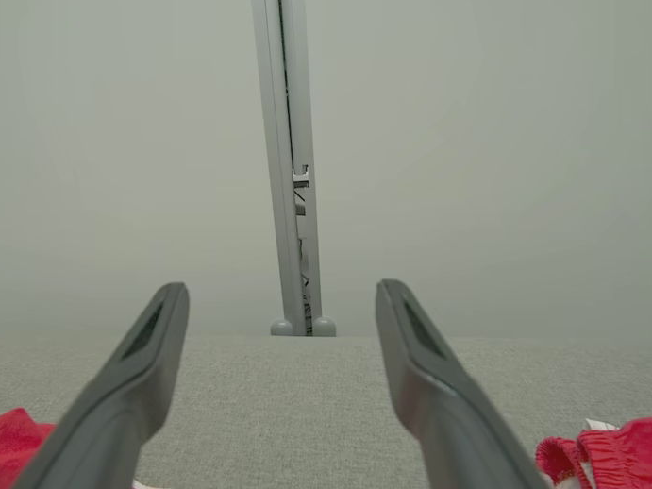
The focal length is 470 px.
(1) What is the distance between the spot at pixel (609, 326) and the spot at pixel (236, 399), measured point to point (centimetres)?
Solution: 63.4
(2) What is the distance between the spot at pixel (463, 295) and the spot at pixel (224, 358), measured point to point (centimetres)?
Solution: 44.2
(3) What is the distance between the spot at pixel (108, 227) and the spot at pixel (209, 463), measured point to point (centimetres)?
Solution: 53.8
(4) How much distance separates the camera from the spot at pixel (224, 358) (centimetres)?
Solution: 44.9
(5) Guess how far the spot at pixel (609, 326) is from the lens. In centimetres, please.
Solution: 76.4
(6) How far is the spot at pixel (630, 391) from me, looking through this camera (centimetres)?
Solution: 39.4
